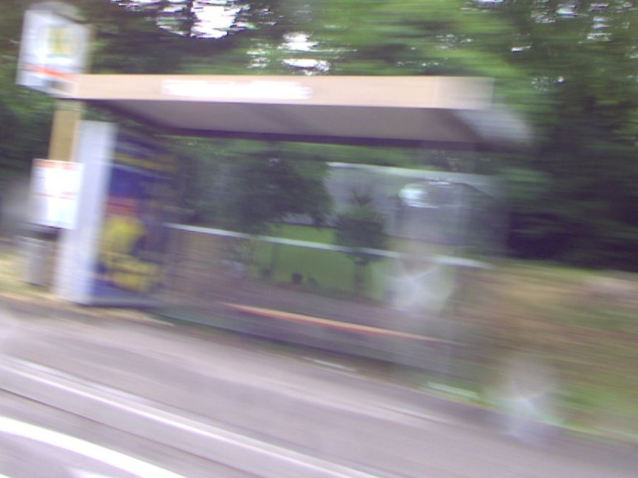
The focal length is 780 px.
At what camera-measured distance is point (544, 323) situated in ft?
28.5

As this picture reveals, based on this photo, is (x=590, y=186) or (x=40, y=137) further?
(x=40, y=137)

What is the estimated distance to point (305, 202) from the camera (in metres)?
10.2

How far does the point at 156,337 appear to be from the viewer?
8.06 meters

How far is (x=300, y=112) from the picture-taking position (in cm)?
731

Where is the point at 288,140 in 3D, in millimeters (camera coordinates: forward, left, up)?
(8717, 348, 1054)

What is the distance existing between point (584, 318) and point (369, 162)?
2.83 m

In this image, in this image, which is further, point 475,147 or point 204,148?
point 204,148

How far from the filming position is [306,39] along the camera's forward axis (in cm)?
967

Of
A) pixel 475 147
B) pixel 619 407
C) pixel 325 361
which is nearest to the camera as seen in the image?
pixel 619 407

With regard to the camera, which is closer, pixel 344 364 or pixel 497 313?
pixel 344 364

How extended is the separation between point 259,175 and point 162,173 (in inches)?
47.6

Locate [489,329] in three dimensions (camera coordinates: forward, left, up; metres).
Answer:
(8.64, -1.83, -0.94)

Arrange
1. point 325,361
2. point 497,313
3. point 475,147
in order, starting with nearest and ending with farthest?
point 475,147, point 325,361, point 497,313

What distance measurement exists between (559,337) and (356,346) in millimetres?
2128

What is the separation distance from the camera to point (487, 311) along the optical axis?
8.99m

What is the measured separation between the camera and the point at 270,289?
998cm

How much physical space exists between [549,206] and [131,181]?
33.7 feet

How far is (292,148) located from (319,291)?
69.7 inches

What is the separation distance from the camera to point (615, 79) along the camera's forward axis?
45.5ft

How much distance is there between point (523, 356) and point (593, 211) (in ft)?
33.1

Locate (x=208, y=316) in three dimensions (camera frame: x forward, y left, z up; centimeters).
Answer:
(937, 133, -89)

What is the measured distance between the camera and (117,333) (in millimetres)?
7945
